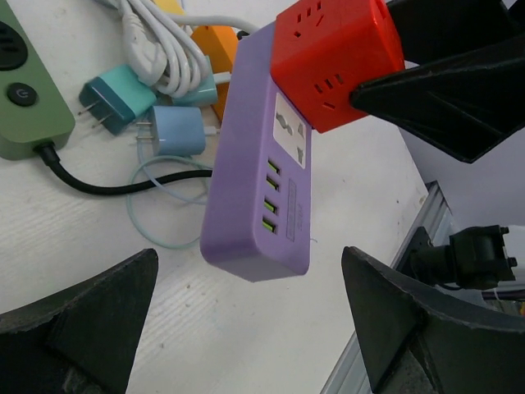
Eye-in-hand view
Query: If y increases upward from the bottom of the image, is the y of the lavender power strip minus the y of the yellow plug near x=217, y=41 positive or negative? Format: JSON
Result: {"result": "negative"}
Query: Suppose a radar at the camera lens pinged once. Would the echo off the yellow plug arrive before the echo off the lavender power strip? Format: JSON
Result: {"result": "no"}
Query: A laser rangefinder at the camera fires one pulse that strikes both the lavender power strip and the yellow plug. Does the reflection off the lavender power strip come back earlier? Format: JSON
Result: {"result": "yes"}
